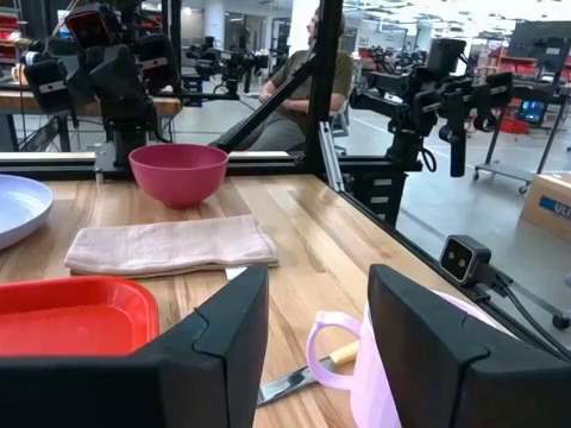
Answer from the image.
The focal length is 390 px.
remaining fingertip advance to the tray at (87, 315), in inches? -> 8.1 inches
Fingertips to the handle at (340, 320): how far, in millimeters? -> 162 millimeters
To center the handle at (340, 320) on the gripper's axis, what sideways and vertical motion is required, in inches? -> 1.0 inches to the right, 3.9 inches down
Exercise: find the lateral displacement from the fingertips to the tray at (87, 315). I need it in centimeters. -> 19.9 centimeters to the left
